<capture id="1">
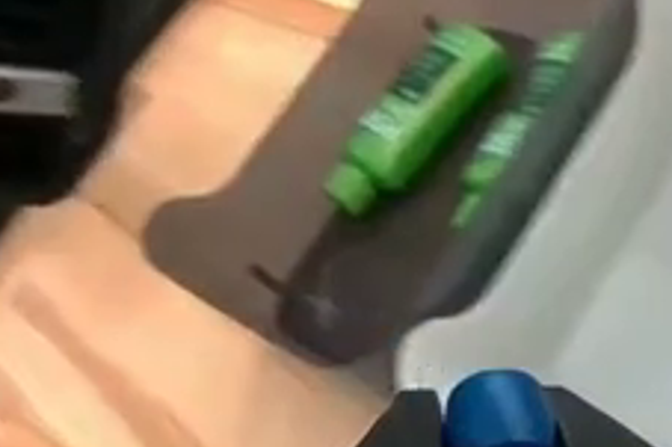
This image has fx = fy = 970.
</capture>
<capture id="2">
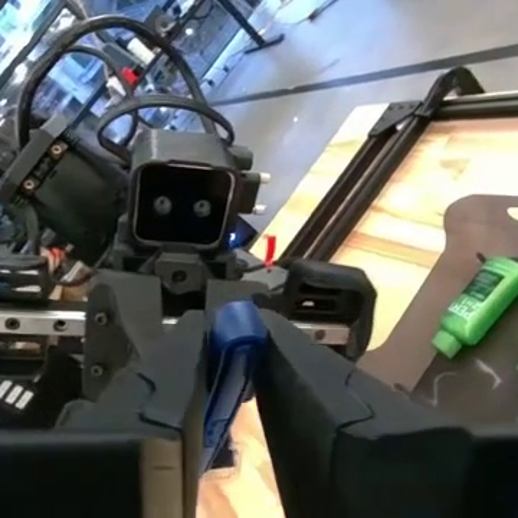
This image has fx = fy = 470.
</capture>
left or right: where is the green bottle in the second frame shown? right
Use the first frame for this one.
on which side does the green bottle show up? right
